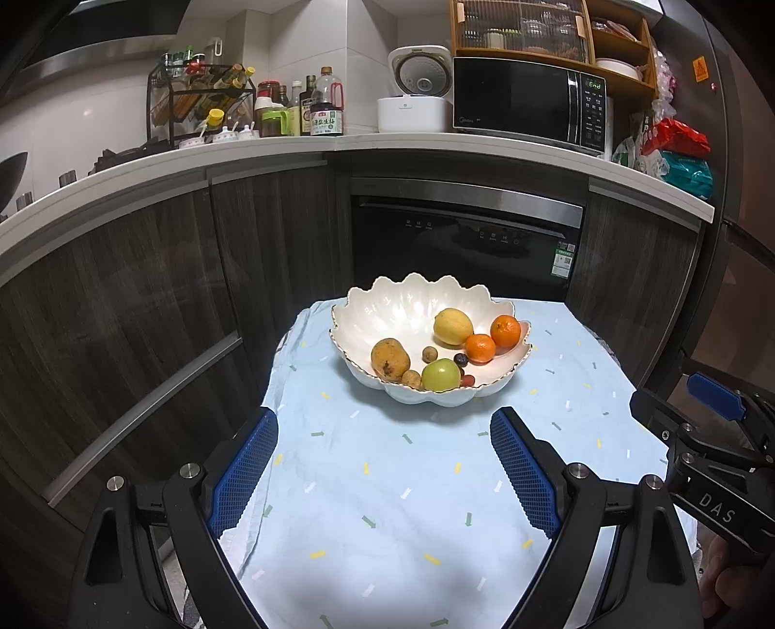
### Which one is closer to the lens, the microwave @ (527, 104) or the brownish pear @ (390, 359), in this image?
The brownish pear.

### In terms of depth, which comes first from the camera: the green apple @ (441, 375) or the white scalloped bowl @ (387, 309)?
The green apple.

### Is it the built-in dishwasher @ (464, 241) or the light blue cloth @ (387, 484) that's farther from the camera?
The built-in dishwasher.

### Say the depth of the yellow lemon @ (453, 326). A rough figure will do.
0.42 m.

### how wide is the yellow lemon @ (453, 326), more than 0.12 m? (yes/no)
No.

